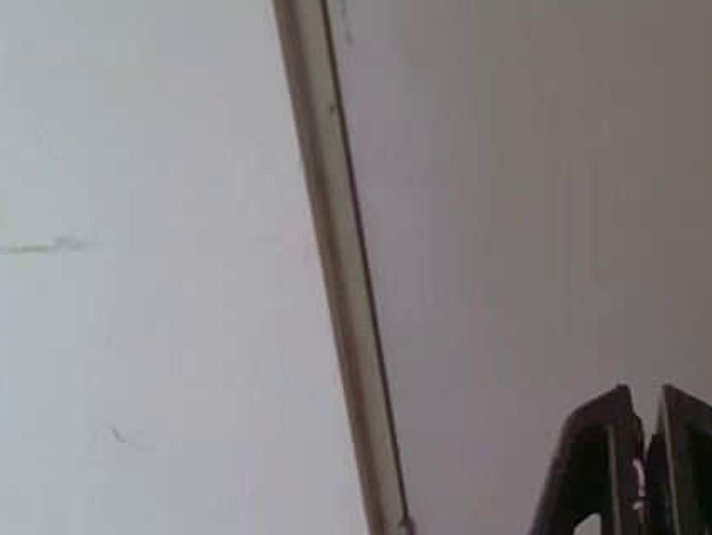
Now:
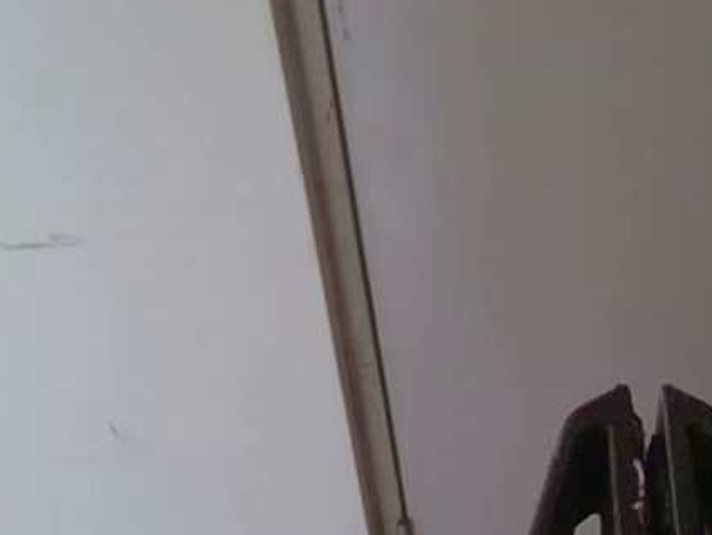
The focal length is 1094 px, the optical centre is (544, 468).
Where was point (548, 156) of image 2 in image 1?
[550, 160]
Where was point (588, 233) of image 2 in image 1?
[590, 237]
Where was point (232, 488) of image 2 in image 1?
[234, 491]
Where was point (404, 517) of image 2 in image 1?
[406, 519]
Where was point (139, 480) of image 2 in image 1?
[142, 482]
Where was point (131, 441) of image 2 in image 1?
[134, 444]
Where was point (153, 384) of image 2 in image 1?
[156, 387]
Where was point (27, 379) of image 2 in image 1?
[31, 382]
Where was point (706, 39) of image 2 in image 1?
[707, 43]
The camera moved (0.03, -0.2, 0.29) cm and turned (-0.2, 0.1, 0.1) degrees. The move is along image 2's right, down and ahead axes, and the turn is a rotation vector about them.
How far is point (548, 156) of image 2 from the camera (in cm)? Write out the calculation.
In image 1: (550, 160)
Lens distortion: small
Corrected for the turn = (550, 160) rotated by (0.2, -0.1, -0.1) degrees = (548, 156)
Parallax in x = 548 - 548 = 0 px, too small to triangulate
Depth by eye ~ 93.2 cm
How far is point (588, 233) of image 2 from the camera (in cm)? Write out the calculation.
In image 1: (590, 237)
Lens distortion: small
Corrected for the turn = (590, 237) rotated by (0.2, -0.1, -0.1) degrees = (588, 233)
Parallax in x = 588 - 588 = 0 px, too small to triangulate
Depth by eye ~ 96.8 cm
